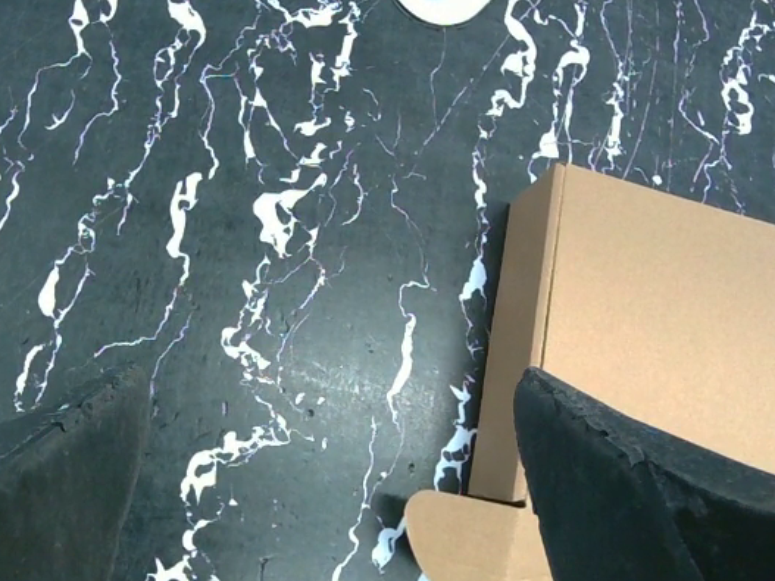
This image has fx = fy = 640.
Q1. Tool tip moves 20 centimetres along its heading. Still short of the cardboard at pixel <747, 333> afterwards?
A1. No

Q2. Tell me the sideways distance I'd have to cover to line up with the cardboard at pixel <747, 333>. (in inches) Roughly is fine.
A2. For the cardboard at pixel <747, 333>: 9 inches to the right.

